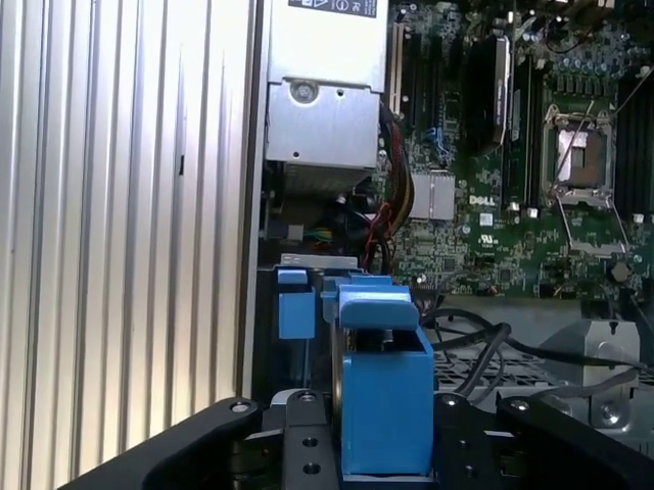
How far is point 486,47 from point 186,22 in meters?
0.27

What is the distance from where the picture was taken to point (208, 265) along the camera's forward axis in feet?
1.24

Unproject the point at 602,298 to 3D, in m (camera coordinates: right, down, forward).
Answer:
(0.279, 0.049, 0.404)

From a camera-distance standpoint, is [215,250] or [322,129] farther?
[215,250]

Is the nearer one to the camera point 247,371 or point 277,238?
point 247,371

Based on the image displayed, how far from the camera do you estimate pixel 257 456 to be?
0.10 m

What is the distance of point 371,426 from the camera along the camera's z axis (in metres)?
0.10

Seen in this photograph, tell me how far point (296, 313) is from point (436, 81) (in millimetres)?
275

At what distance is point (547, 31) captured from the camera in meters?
0.39

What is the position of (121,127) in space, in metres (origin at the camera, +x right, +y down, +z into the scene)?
(-0.188, -0.113, 0.368)

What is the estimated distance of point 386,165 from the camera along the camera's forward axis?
375 millimetres

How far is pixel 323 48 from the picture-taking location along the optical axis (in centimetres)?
22.4

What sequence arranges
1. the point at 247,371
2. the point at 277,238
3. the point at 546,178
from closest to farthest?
the point at 247,371
the point at 277,238
the point at 546,178

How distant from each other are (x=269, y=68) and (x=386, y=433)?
19.4cm

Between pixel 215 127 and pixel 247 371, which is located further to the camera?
pixel 215 127

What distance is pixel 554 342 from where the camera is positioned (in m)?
0.35

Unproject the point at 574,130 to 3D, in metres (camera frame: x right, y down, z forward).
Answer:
(0.247, -0.120, 0.397)

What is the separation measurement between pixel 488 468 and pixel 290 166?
185mm

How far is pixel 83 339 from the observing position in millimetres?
361

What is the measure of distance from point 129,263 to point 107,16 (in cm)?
22.8

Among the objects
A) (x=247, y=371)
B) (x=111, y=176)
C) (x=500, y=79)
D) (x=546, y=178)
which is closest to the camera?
(x=247, y=371)

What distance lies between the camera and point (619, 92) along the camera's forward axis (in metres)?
0.41

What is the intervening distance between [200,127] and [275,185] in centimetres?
16.9
